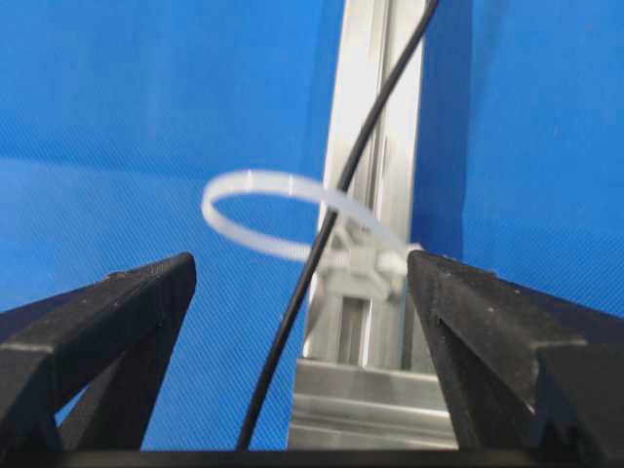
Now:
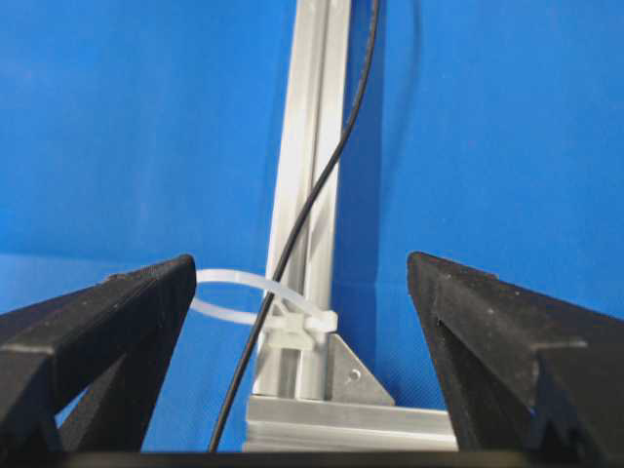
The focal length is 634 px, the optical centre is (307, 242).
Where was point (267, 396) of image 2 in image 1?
[321, 361]
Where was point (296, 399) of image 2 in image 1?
[361, 367]
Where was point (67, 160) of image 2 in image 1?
[60, 36]
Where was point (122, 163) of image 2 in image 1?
[131, 42]
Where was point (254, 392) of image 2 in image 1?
[304, 355]
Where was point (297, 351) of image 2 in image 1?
[364, 301]
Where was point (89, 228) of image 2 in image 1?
[85, 125]
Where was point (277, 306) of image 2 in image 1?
[339, 236]
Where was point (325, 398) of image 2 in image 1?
[402, 366]
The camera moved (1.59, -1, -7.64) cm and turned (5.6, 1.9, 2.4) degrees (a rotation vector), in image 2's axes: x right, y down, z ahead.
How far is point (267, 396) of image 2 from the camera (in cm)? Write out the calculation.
Match in image 1: (321, 361)
Lens distortion: small
Without the rotation = (321, 361) rotated by (-5.6, -1.9, -2.4) degrees = (306, 426)
Shift in x = 306 - 267 = 39 px
Pixels from centre = 306 - 307 = -1 px
Depth = (focal length · move right - pixels from centre · move ahead) / shift = (634 · 1.59 - (-1) · (-7.64)) / 39 = (1008.06 - 7.64) / 39 = 1000.42 / 39 = 25.7 cm
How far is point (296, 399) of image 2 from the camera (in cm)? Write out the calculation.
Match in image 1: (361, 367)
Lens distortion: small
Without the rotation = (361, 367) rotated by (-5.6, -1.9, -2.4) degrees = (348, 430)
Shift in x = 348 - 296 = 52 px
Pixels from centre = 348 - 307 = 41 px
Depth = (focal length · move right - pixels from centre · move ahead) / shift = (634 · 1.59 - 41 · (-7.64)) / 52 = (1008.06 - (-313.24)) / 52 = 1321.3 / 52 = 25.4 cm
